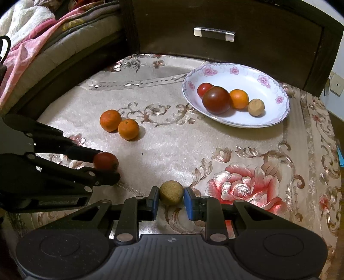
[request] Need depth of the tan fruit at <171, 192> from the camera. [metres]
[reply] 0.136 m
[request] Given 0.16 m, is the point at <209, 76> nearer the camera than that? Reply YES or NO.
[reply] NO
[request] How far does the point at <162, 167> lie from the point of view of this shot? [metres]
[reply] 0.197 m
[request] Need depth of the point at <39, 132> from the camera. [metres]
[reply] 0.123 m
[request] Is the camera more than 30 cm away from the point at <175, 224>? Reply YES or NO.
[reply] NO
